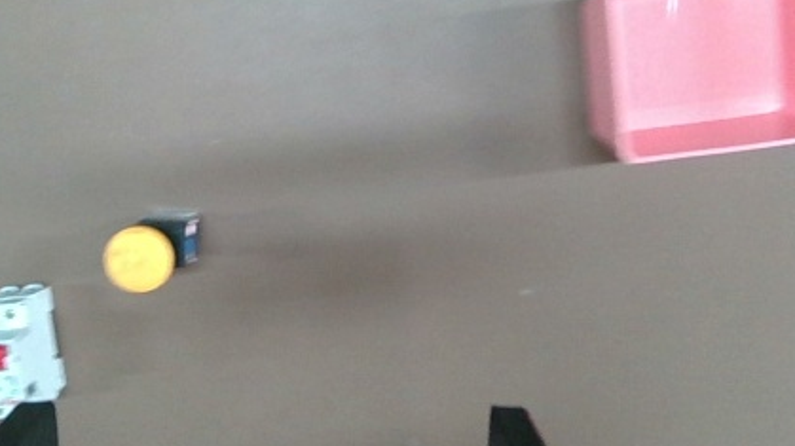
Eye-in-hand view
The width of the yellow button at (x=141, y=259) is 41 millimeters.
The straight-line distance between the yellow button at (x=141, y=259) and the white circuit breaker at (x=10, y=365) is 111 millimeters.
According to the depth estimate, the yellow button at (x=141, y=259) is 426 millimeters from the camera.
